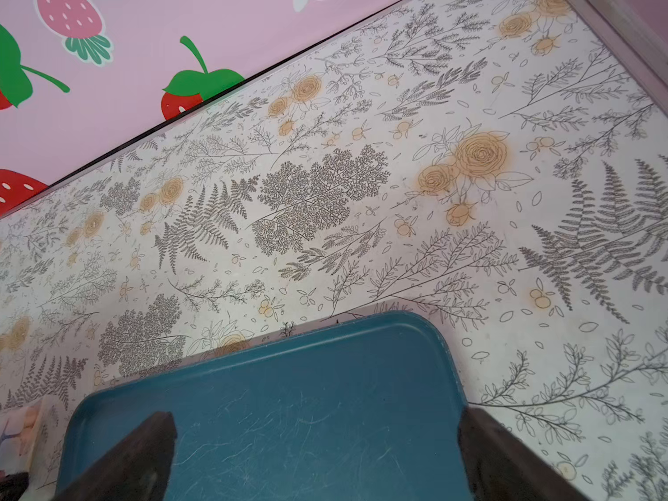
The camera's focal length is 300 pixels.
Moving straight along its axis, the tool tip reaches the level of the blue tray at pixel x=316, y=421 after 89 mm.
